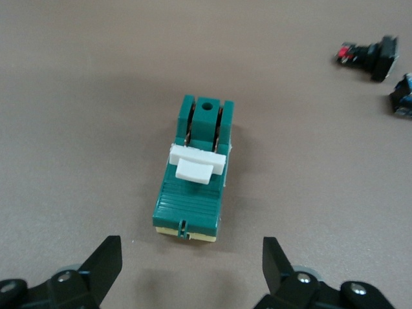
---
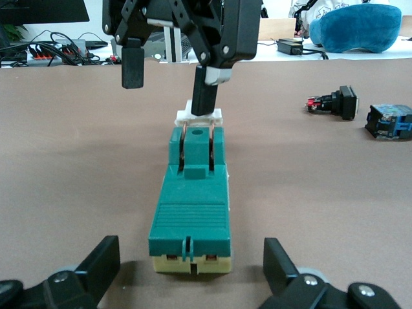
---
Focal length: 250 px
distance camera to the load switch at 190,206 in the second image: 14.5 cm
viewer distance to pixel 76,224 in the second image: 17.7 cm
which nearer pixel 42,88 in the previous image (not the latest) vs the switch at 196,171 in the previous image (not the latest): the switch at 196,171 in the previous image (not the latest)
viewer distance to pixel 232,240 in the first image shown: 18.1 cm
